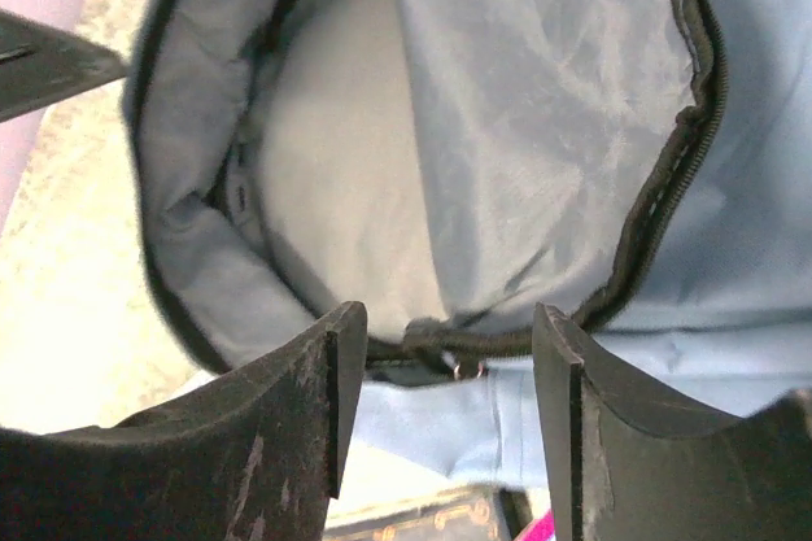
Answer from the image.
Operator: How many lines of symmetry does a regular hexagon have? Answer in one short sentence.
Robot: A regular hexagon has six lines of symmetry.
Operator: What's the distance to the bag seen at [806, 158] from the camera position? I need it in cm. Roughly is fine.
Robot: ~20 cm
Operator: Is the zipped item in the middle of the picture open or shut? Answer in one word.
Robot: Open
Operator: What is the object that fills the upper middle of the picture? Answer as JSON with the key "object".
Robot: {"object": "bag"}
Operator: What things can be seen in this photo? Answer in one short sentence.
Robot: An open grey bag with a black zip, light blue fabric, a pale surface, part of something bright pink, and dark gripper fingers are in view.
